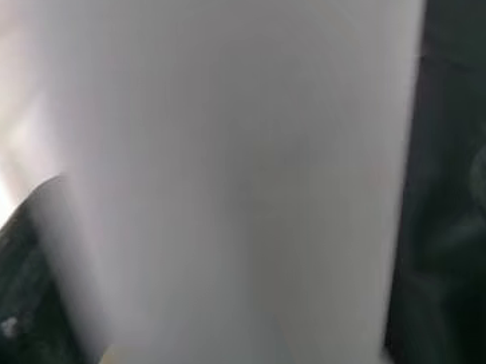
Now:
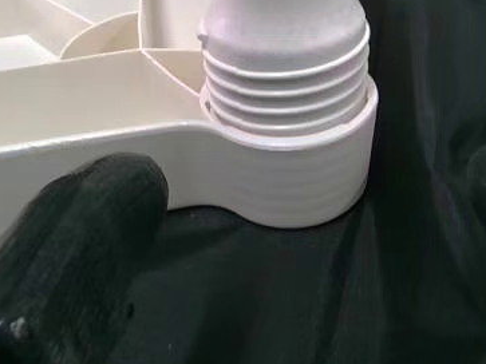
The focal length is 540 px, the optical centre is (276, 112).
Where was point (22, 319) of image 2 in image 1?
on the gripper
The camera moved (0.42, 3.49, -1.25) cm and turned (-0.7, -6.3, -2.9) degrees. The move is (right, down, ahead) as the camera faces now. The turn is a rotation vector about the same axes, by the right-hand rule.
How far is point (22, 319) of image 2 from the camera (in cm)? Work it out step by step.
Match in image 1: it moves with the camera, so can't triangulate
Depth: about 5.7 cm
